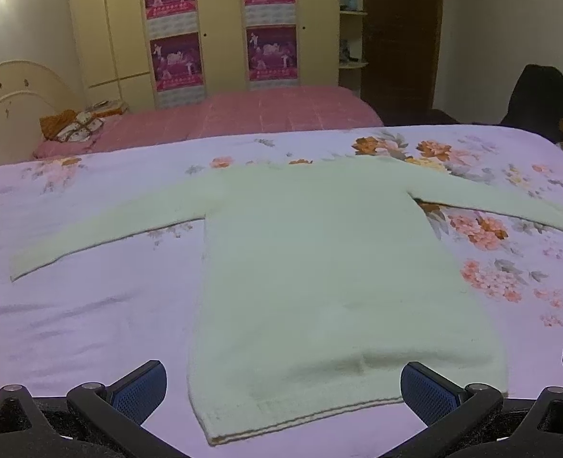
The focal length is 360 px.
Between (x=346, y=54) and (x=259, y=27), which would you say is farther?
(x=346, y=54)

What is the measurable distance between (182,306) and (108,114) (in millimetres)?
2539

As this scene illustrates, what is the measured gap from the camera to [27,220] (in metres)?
0.635

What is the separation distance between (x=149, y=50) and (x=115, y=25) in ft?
1.262

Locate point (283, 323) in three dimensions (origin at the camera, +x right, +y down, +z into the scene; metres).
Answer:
(0.003, 0.110, 0.410)

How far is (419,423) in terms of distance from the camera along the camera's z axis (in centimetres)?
29.5

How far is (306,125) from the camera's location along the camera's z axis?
5.508ft

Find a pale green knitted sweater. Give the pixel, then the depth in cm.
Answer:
(333, 273), 48.1 cm

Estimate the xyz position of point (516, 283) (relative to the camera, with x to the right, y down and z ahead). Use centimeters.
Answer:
(35.1, 6.9, 44.7)

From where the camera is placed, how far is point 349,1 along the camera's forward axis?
272.8 centimetres

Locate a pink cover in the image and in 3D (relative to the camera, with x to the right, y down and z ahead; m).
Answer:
(247,115), at (-0.183, -0.613, 1.852)

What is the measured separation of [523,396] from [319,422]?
23.8 cm

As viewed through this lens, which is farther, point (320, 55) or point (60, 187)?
point (320, 55)

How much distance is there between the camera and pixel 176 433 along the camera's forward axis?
0.300m

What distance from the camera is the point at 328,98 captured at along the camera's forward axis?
208.2 cm

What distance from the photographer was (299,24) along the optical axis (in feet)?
8.230

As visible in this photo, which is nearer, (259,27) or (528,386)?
(528,386)

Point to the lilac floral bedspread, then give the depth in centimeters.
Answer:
[46, 330], 40.5 centimeters

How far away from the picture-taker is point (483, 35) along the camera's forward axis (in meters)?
2.519

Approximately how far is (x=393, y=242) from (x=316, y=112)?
1.473m
